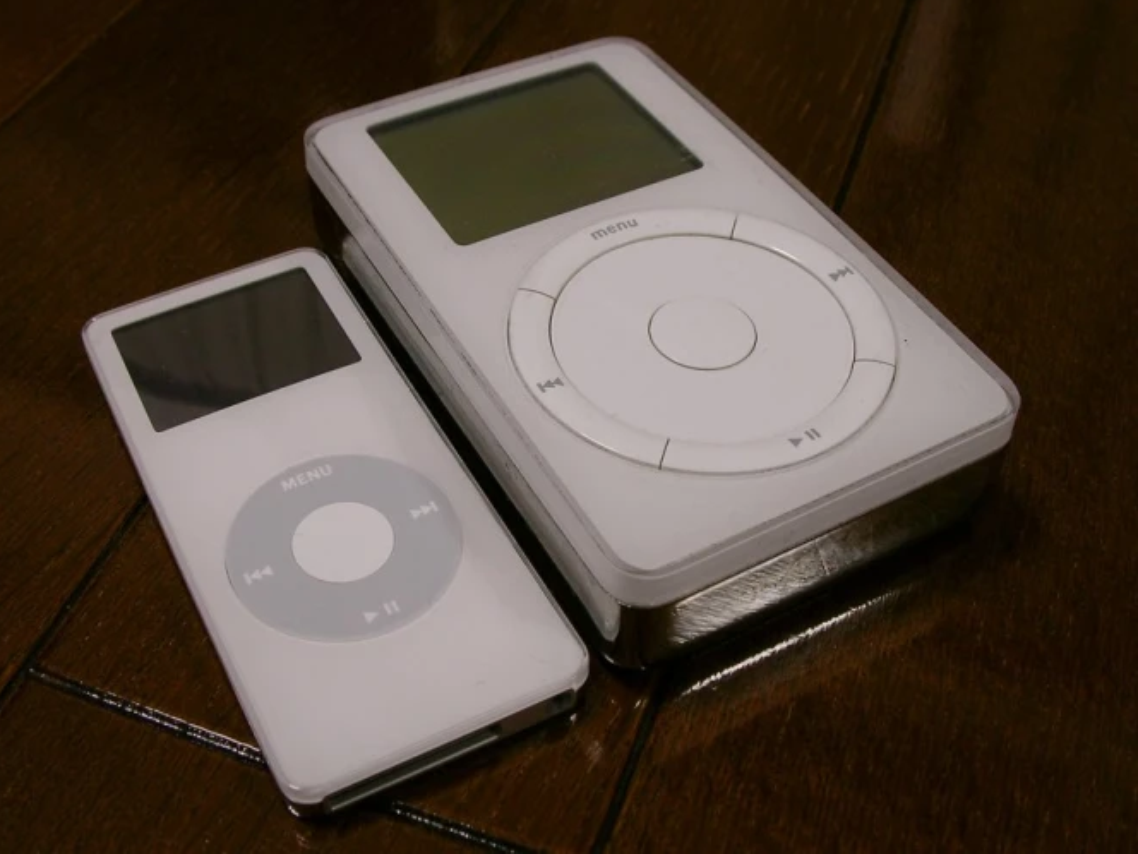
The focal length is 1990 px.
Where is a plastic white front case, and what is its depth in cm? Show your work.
Location: (585, 477)
Endpoints: (307, 143), (904, 493)
Apparent size = √((904 − 307)² + (493 − 143)²) = 692 px
Actual size ≈ 10.2 cm
Depth = focal length × actual size / apparent size = 1990 × 10.2 / 692 = 29.3 cm
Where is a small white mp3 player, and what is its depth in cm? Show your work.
Location: (655, 338)
Endpoints: (367, 107), (907, 539)
Apparent size = √((907 − 367)² + (539 − 107)²) = 692 px
Actual size ≈ 10.6 cm
Depth = focal length × actual size / apparent size = 1990 × 10.6 / 692 = 30.5 cm
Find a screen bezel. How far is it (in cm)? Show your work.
Location: (516, 91)
Endpoints: (379, 150), (674, 132)
Apparent size = √((674 − 379)² + (150 − 132)²) = 296 px
Actual size ≈ 5.3 cm
Depth = focal length × actual size / apparent size = 1990 × 5.3 / 296 = 35.6 cm
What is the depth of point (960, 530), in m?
0.301
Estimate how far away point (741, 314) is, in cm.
31.0
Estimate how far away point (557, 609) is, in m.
0.284
